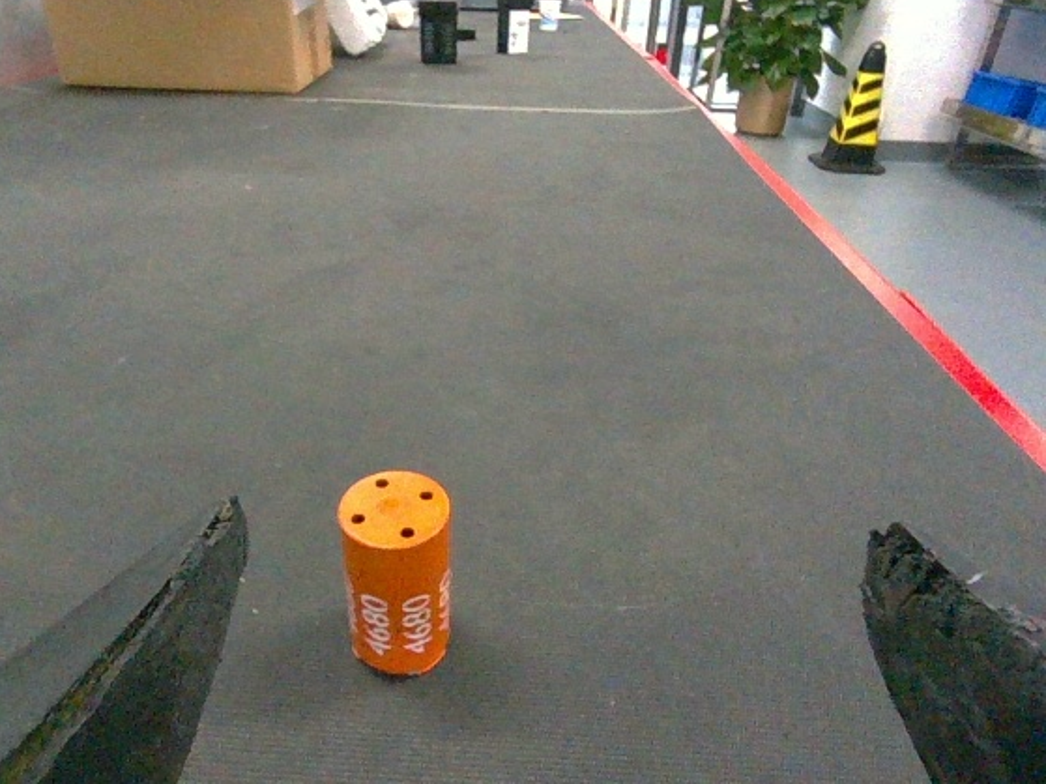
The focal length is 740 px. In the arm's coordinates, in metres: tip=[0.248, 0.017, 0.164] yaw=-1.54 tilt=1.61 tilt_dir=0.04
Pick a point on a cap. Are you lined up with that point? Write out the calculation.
Cap: at (395, 573)
Spot straight below the gripper: below the picture
Offset right in the picture ≈ -0.035 m
Offset up in the picture ≈ 0.136 m
Picture right, in the arm's axes = (cos(yaw), sin(yaw)) = (cos(-1.54), sin(-1.54)) = (0.031, -1.000)
Picture up, in the arm's axes = (-sin(yaw), cos(yaw)) = (1.000, 0.031)
Move = offset right · picture right + offset up · picture up = -0.035 · (0.031, -1.000) + 0.136 · (1.000, 0.031) = (0.135, 0.039) m
New position = tip + move = (0.248, 0.017) + (0.135, 0.039) = (0.383, 0.056) m
Distance to move = √(0.135² + 0.039²) = 0.141 m
Lined up (within 0.02 m)? 0.141 ≥ 0.02, so no
